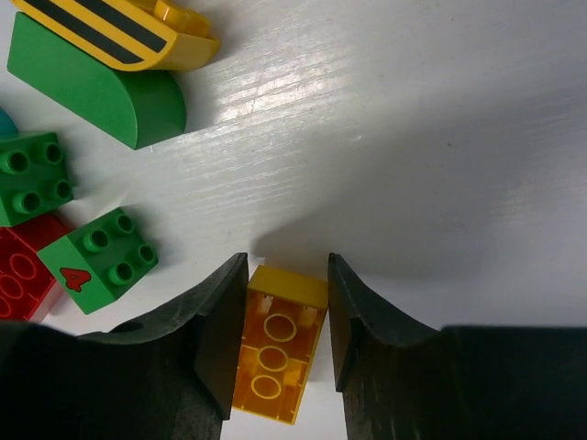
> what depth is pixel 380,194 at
13.6 cm or so.
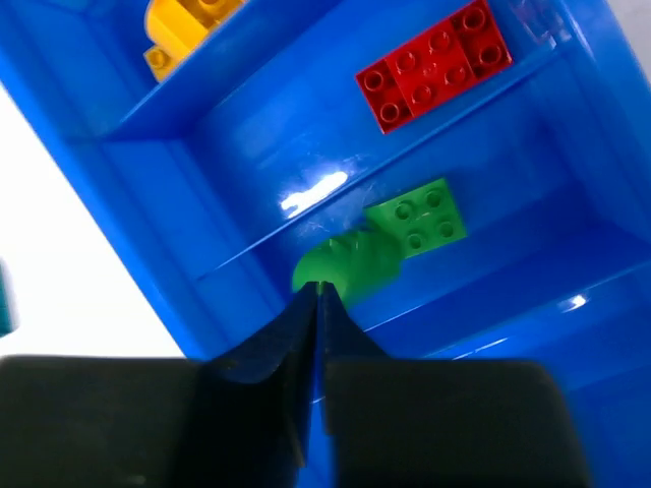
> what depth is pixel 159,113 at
19.6 cm or so.
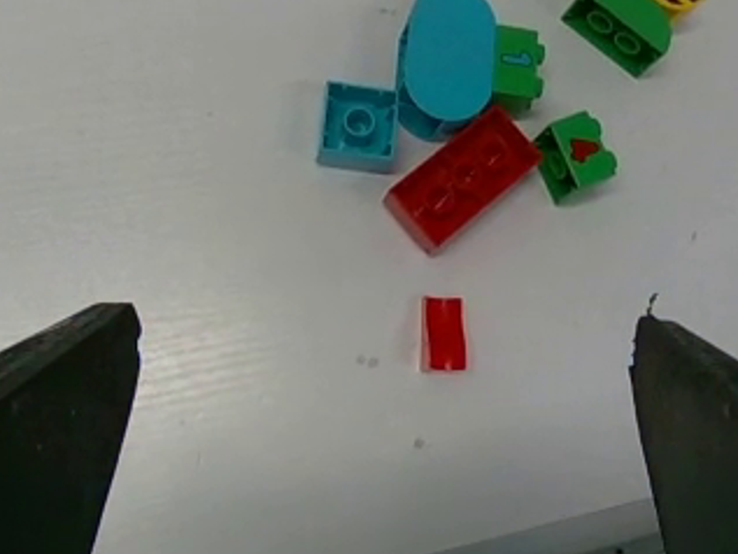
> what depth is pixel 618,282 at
41.1 cm or so.
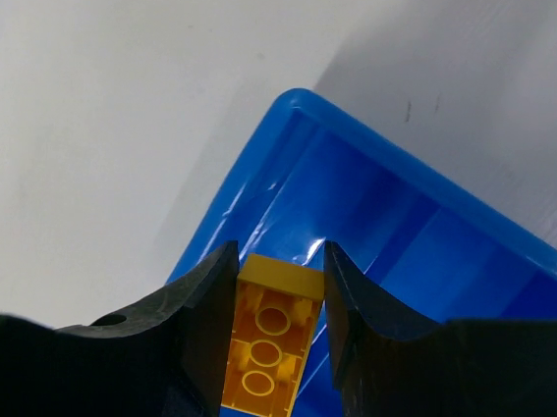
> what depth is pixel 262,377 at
14.7 cm or so.
